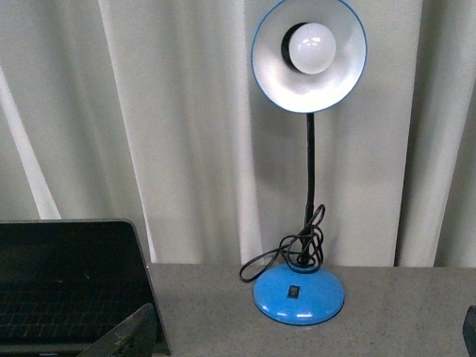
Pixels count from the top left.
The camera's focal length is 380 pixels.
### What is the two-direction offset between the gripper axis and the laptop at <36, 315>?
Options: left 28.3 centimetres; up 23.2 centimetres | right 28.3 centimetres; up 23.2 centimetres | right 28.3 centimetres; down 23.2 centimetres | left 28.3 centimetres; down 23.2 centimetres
left 28.3 centimetres; down 23.2 centimetres

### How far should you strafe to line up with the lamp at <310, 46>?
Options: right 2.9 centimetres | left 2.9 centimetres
right 2.9 centimetres

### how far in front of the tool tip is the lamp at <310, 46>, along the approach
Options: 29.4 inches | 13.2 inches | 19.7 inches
13.2 inches

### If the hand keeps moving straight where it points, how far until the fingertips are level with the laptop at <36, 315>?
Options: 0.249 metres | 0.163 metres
0.249 metres

